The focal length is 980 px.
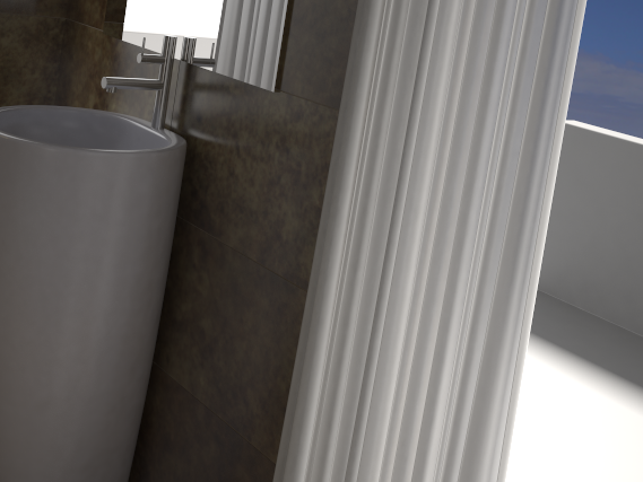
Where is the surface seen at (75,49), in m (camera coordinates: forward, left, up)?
(2.65, 0.68, 0.53)

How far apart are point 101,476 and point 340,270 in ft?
2.85

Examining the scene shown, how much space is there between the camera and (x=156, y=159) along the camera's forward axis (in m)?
2.03

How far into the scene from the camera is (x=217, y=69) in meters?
2.11

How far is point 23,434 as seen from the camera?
2149mm

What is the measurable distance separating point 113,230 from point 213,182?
26 cm

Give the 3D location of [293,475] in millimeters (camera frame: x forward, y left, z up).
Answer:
(1904, 52, -419)

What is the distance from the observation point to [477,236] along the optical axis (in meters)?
1.55

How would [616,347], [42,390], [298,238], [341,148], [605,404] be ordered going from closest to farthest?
[341,148] → [298,238] → [42,390] → [605,404] → [616,347]

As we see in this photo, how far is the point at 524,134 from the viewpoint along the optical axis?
1440 millimetres

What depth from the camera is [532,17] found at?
142cm

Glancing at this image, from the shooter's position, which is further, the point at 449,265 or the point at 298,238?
the point at 298,238

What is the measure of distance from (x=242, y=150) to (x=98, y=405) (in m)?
0.62

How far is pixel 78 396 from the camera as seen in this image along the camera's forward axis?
7.01ft

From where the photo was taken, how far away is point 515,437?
10.6 ft

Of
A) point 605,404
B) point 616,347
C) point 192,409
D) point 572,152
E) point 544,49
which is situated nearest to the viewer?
point 544,49

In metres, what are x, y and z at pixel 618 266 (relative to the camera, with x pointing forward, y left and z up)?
(4.37, -1.30, -0.11)

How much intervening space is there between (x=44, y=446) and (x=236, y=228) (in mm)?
605

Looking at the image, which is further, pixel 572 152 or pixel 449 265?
pixel 572 152

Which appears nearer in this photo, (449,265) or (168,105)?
(449,265)

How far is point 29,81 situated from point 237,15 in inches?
35.9

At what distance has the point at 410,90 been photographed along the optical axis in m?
1.63

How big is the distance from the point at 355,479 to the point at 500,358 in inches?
16.3
